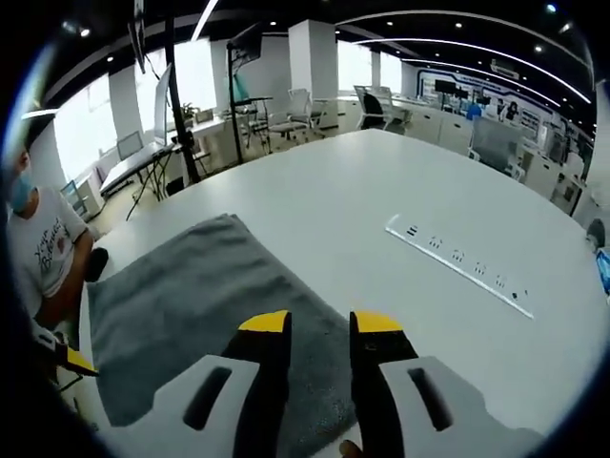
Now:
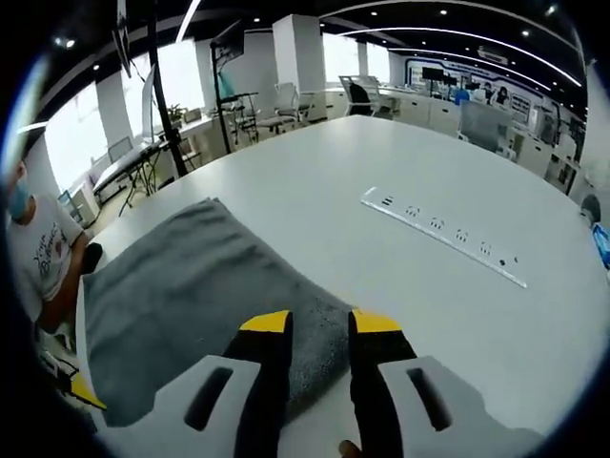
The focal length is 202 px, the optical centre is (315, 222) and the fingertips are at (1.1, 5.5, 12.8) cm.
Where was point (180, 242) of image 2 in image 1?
[195, 261]
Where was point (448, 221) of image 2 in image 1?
[467, 254]
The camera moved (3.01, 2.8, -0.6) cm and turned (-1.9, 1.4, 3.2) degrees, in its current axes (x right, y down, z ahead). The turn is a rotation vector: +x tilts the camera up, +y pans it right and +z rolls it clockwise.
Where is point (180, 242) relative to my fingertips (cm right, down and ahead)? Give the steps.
Same point in image 1: (195, 261)
Lens distortion: too large to triangulate
Depth ~ 26.1 cm
Right of the camera ~ -20.9 cm
Down from the camera ~ 3.2 cm
Offset = (right, down, depth) - fingertips = (-20.9, 3.2, 26.1) - (1.1, 5.5, 12.8) = (-22.0, -2.3, 13.3) cm
Between the fingers? no
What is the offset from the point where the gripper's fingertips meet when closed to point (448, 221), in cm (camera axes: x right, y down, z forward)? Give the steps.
Same point in image 1: (467, 254)
Lens distortion: too large to triangulate
Depth ~ 25.0 cm
Right of the camera ~ 19.6 cm
Down from the camera ~ -0.1 cm
Offset = (right, down, depth) - fingertips = (19.6, -0.1, 25.0) - (1.1, 5.5, 12.8) = (18.5, -5.6, 12.2) cm
Between the fingers? no
